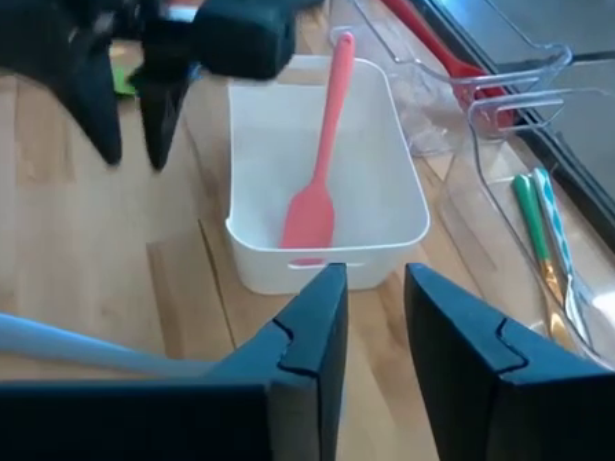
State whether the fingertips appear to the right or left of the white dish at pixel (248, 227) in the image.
right
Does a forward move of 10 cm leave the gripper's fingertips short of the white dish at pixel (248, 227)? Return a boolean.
true
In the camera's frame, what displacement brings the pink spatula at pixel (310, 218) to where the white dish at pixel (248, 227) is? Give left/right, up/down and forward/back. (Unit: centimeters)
left 5.3, then down 0.8, then forward 1.5
